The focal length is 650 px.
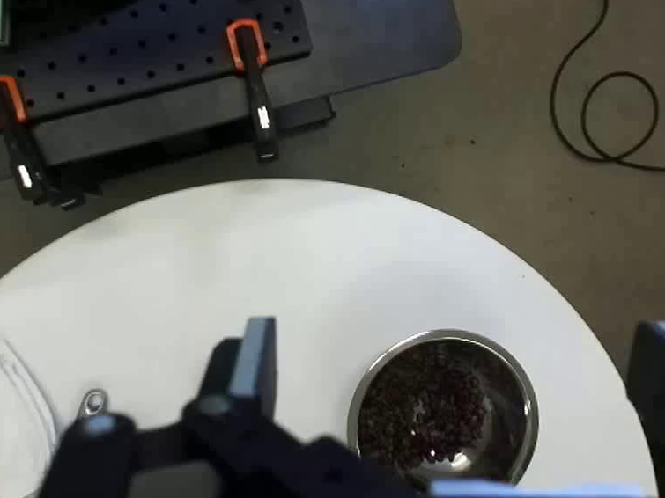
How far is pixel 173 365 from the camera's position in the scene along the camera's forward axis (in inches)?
27.20

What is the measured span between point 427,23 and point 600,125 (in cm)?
114.7

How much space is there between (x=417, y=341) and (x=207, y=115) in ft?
0.979

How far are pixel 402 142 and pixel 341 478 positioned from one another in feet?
4.849

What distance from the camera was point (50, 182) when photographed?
0.557 meters

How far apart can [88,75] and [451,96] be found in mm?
1132

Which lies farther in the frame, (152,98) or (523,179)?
(523,179)

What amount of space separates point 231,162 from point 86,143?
0.892 meters

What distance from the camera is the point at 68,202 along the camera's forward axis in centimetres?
60.7

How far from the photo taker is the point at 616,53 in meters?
1.594

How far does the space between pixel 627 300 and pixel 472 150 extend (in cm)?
54.7

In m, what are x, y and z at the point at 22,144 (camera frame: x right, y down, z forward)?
(-0.248, -0.083, 0.520)

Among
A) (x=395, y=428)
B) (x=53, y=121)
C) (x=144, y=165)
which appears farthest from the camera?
(x=144, y=165)

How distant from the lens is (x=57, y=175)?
574mm

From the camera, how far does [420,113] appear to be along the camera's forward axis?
60.45 inches

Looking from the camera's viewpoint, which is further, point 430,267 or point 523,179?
point 523,179

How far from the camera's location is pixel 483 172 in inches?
61.51

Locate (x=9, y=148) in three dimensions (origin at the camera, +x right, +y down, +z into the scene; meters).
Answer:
(-0.254, -0.079, 0.510)

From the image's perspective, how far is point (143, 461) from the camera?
10.4 centimetres

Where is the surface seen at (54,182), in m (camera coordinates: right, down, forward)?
(-0.245, -0.058, 0.569)

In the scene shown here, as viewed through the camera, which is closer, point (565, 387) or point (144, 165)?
point (565, 387)

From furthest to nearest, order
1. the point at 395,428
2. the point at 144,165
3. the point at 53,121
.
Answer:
1. the point at 144,165
2. the point at 395,428
3. the point at 53,121

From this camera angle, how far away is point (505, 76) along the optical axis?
1.559 metres
